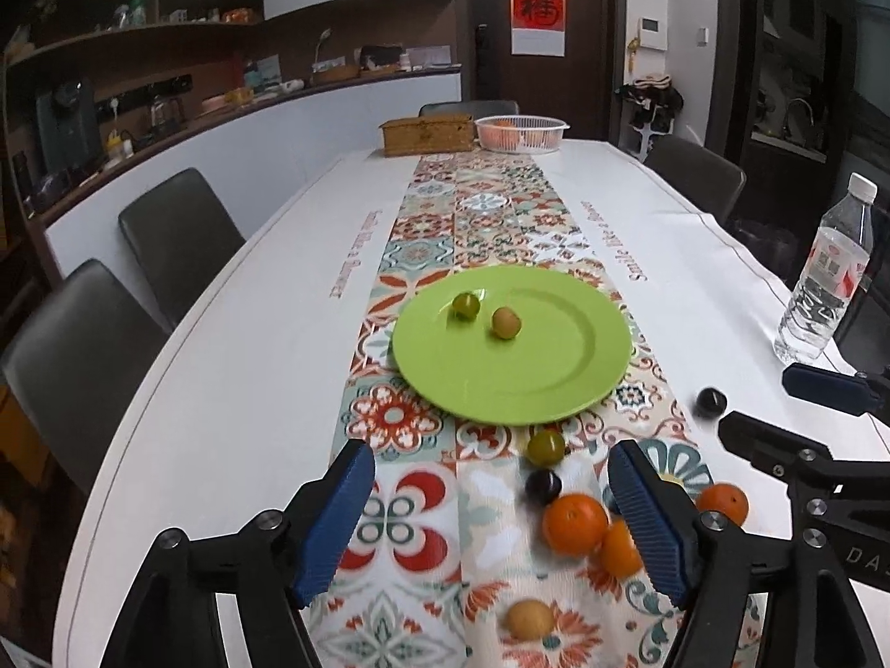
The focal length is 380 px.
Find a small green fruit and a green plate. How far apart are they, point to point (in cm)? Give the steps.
Small green fruit: at (465, 305), depth ≈ 36.6 cm
Green plate: at (545, 370), depth ≈ 32.7 cm
Gap in the image plane ≈ 9.4 cm
Depth gap = 36.6 - 32.7 = 3.9 cm
Straight-line distance = √(gap in the image plane² + depth gap²) = √(9.4² + 3.9²) = 10.2 cm
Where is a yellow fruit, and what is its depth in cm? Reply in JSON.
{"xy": [527, 617], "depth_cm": 16.6}
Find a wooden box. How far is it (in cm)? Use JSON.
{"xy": [428, 134], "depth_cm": 91.6}
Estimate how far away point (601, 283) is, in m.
0.44
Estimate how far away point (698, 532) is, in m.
0.07
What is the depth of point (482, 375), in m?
0.33
